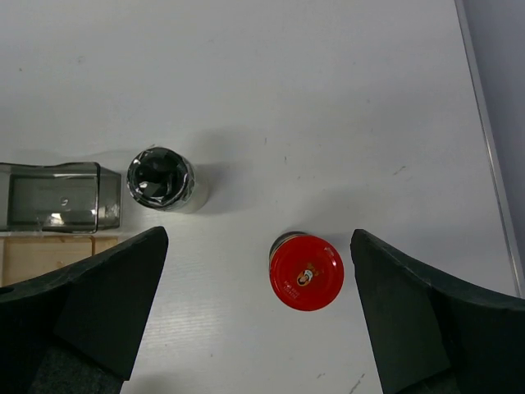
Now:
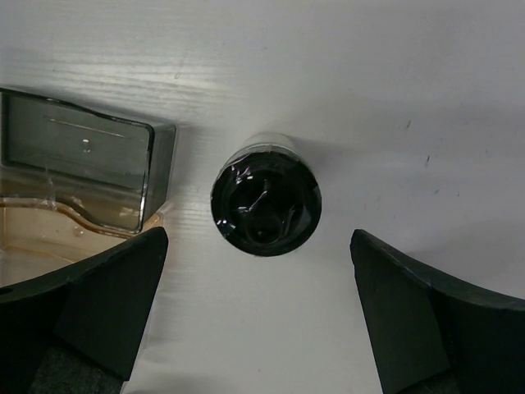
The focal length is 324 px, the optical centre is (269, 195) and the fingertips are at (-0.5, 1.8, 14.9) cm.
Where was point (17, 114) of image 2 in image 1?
[18, 189]
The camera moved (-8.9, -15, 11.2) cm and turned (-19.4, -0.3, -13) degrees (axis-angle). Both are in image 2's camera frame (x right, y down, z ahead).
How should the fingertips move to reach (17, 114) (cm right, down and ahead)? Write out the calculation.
Match in image 1: (18, 189)
Lens distortion: small
With the camera's turn undone = (18, 189) rotated by (19.4, 0.3, 13) degrees = (17, 11)
Parallax in y = 11 - 114 = -103 px
Pixels from centre = 11 - 195 = -184 px
Depth = (focal length × move down - pixels from centre × move ahead) / parallax = (324 × (-15) - (-184) × 11.2) / (-103) = (-4860 - (-2060.8)) / (-103) = -2799.2 / (-103) = 27.2 cm
Right of the camera ≈ -21.5 cm
Down from the camera ≈ -6.9 cm
From the fingertips = (right, down, depth) - fingertips = (-21.5, -6.9, 27.2) - (-0.5, 1.8, 14.9) = (-21.0, -8.7, 12.3) cm
Between the fingers? no
